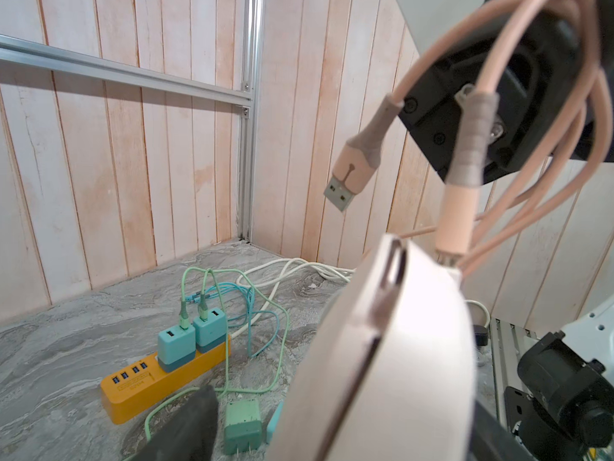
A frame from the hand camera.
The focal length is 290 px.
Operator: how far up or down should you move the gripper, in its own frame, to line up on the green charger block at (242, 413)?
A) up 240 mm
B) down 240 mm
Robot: B)
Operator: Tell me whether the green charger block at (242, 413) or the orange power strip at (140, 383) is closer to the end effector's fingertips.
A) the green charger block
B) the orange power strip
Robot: A)
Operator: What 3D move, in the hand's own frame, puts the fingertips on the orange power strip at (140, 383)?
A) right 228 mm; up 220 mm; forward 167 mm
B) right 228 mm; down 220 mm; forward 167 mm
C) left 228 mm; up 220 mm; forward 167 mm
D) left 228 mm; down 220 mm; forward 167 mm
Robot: D)
